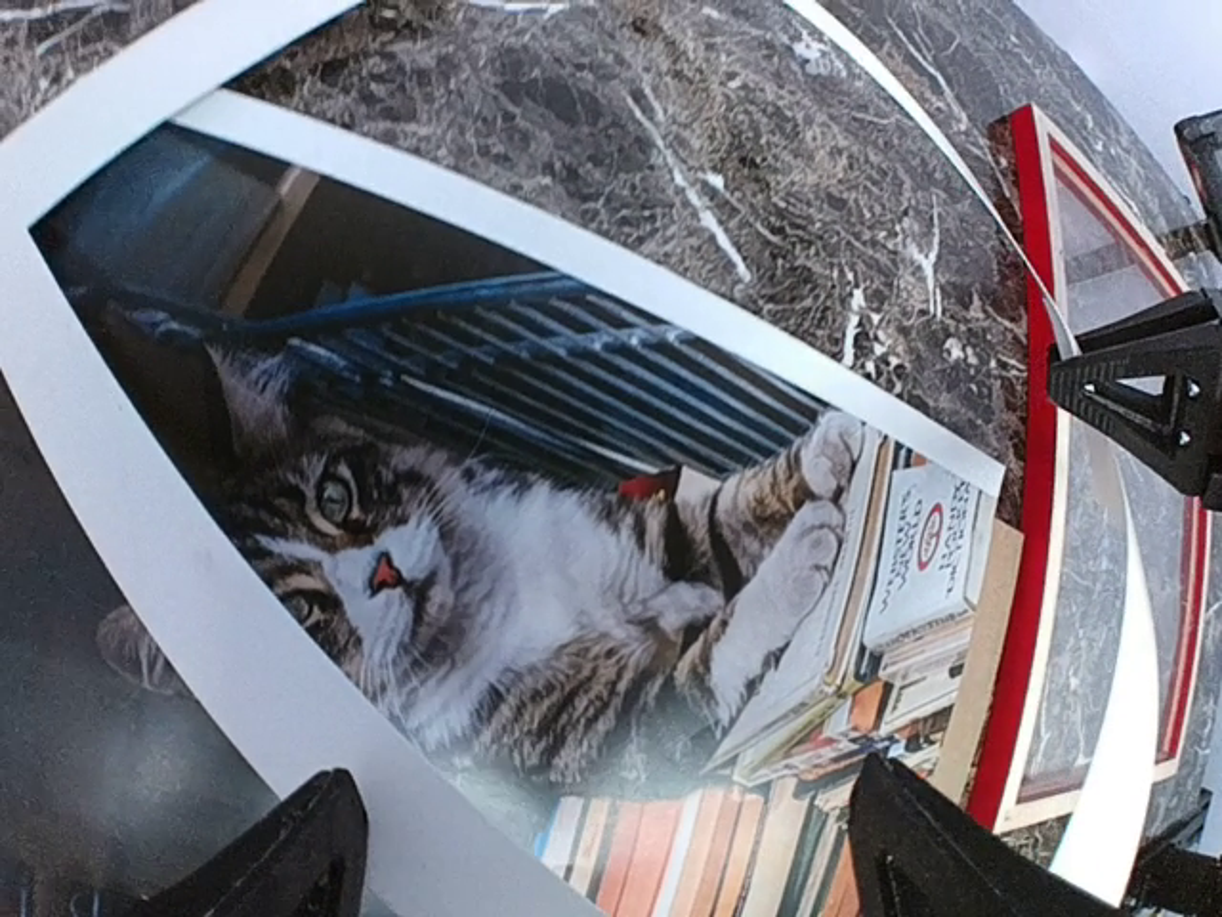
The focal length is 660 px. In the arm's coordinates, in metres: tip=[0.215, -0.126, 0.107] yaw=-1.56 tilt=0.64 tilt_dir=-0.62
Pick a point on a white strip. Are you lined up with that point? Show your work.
White strip: at (264, 128)
Going straight down, the gripper lands at: (473, 676)
Gap right in the image ≈ -0.068 m
Gap up in the image ≈ 0.165 m
Image right, in the arm's axes = (cos(yaw), sin(yaw)) = (cos(-1.56), sin(-1.56)) = (0.011, -1.000)
Image up, in the arm's axes = (-sin(yaw), cos(yaw)) = (1.000, 0.011)
Move = gap right × image right + gap up × image up = -0.068 × (0.011, -1.000) + 0.165 × (1.000, 0.011) = (0.164, 0.070) m
Target = tip + move = (0.215, -0.126) + (0.164, 0.070) = (0.379, -0.056) m
Distance to move = √(0.164² + 0.070²) = 0.178 m
Lined up (within 0.02 m)? 0.178 ≥ 0.02, so no
